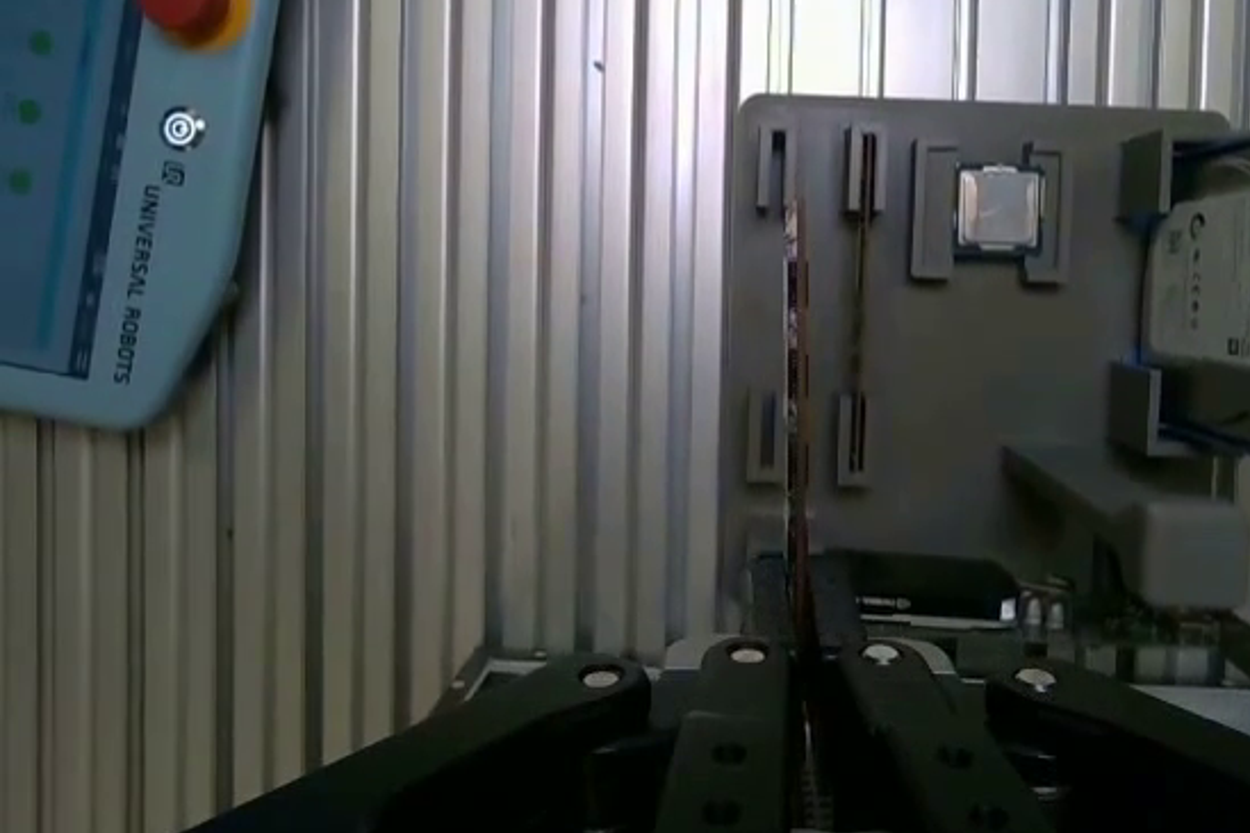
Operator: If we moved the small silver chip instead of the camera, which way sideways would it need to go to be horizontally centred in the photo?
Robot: left
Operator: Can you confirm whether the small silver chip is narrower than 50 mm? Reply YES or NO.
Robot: YES
